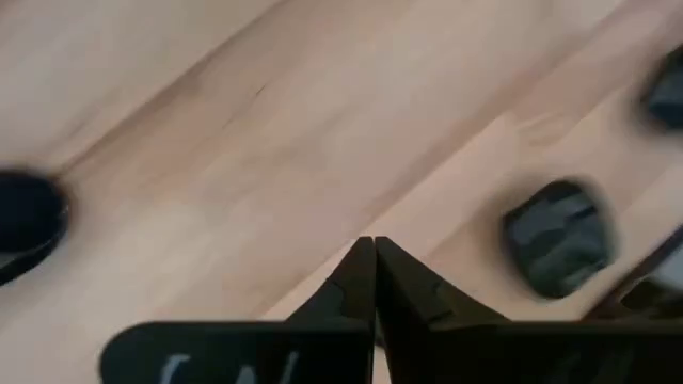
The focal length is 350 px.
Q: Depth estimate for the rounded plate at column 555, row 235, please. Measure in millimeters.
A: 238 mm
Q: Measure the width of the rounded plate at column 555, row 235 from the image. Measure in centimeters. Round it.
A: 7 cm
